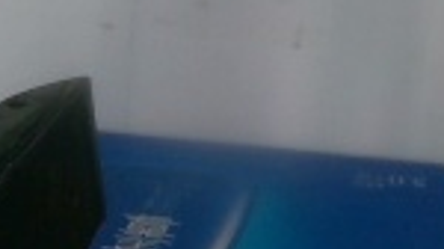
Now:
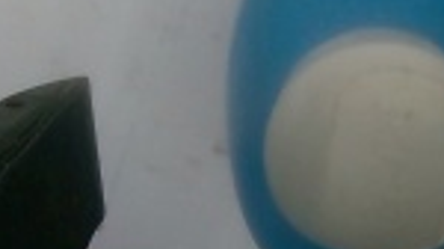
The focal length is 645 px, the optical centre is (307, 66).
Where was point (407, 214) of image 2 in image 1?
moved
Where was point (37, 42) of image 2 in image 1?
out of view
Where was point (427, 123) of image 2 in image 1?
moved
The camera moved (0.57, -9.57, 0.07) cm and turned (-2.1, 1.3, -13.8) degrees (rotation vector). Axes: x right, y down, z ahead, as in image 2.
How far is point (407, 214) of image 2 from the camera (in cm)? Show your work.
In image 1: it moved, so can't triangulate
Depth: about 8.7 cm
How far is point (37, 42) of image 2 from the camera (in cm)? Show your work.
In image 1: out of view, so can't triangulate
Depth: about 28.6 cm
